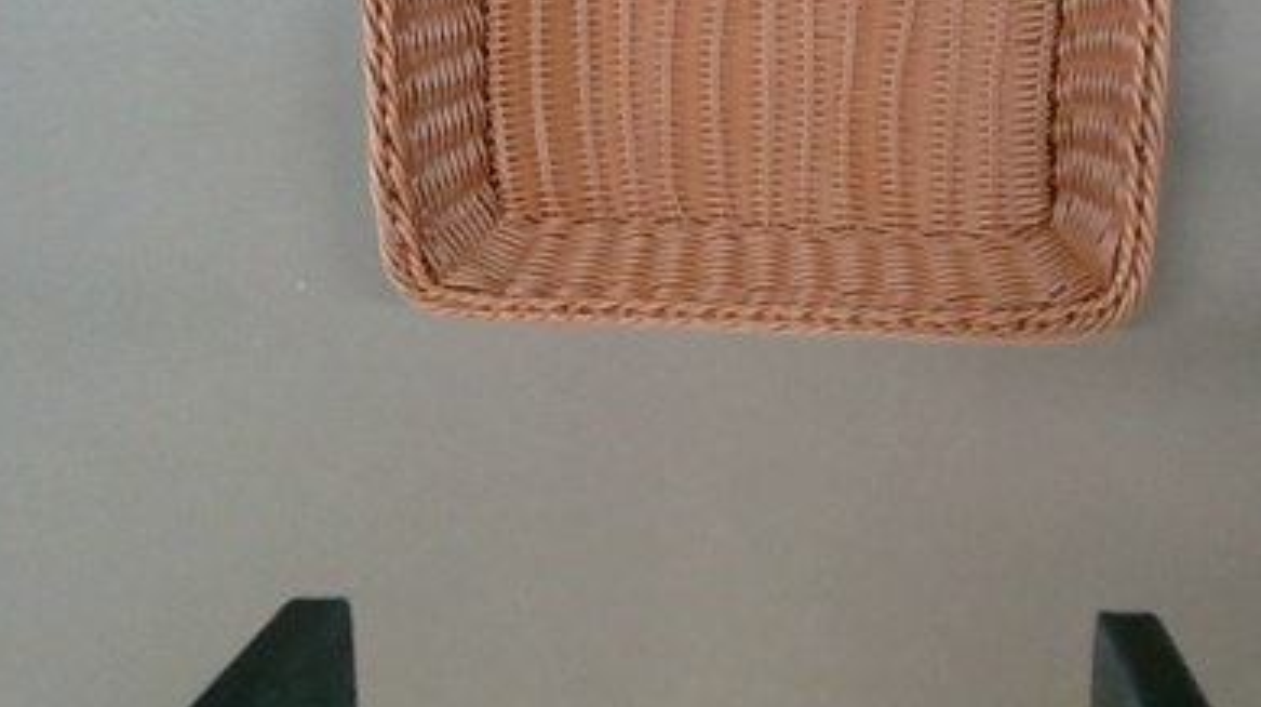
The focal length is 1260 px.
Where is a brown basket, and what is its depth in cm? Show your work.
Pixel: (753, 43)
Edges: (367, 39), (1165, 51)
Apparent size = √((1165 − 367)² + (51 − 39)²) = 798 px
Physical size ≈ 34.5 cm
Depth = focal length × physical size / apparent size = 1260 × 34.5 / 798 = 54.5 cm
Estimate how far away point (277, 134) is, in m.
0.622
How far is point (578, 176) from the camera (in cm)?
61.6
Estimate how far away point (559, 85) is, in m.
0.608
